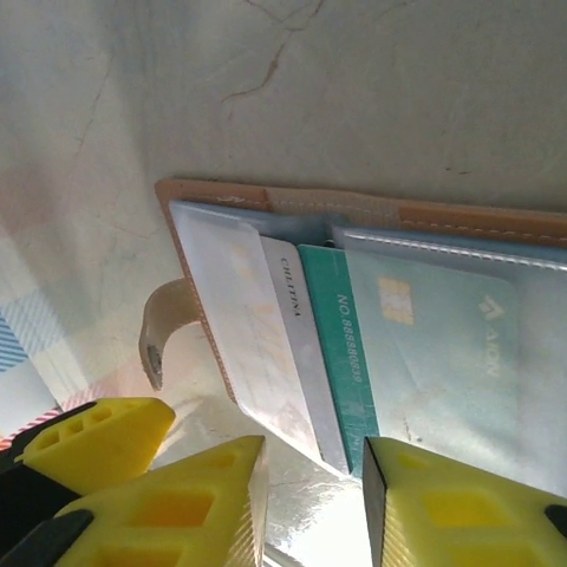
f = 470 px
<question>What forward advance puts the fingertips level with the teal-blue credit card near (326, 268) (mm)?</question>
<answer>35</answer>
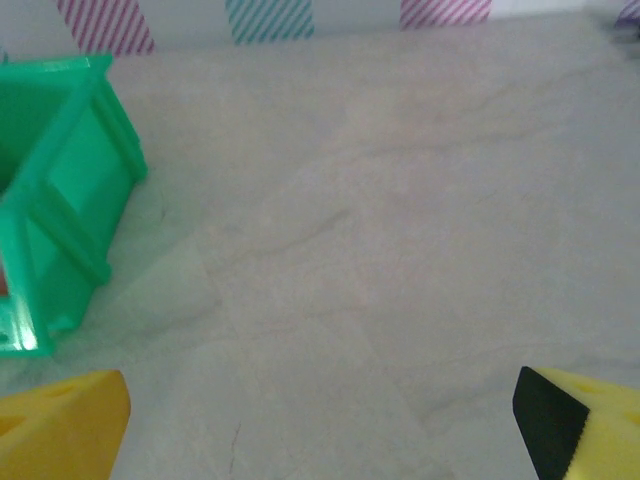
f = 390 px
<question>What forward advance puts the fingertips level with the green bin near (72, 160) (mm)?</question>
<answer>141</answer>
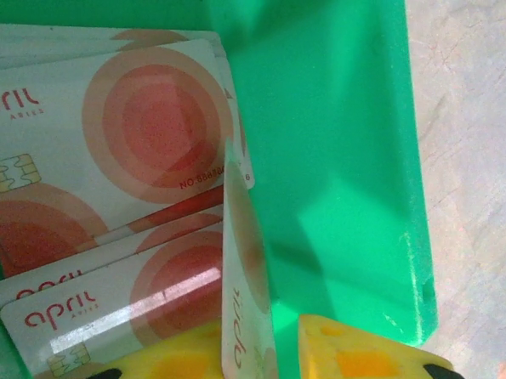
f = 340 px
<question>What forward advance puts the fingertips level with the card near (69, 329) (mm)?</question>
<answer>11</answer>
